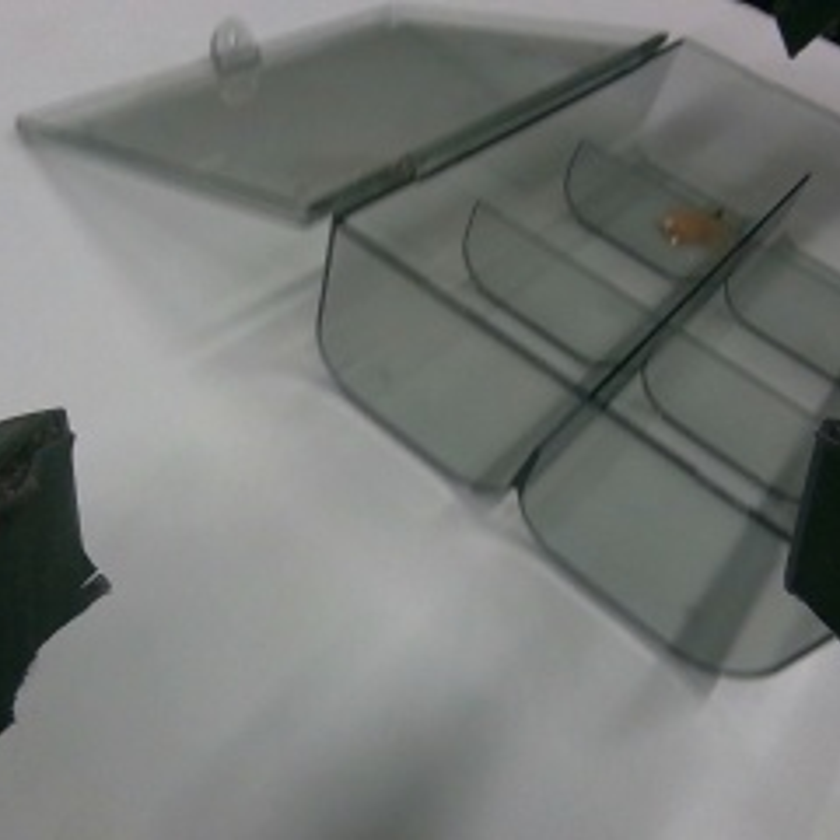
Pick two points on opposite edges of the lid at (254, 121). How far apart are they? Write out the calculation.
Actual span: about 15.7 cm
Edges: (58, 138), (581, 94)
Apparent span = sqrt((581 - 58)^2 + (138 - 94)^2) = 525 px
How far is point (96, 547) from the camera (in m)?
0.15
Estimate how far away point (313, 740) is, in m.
0.13
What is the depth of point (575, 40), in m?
0.36
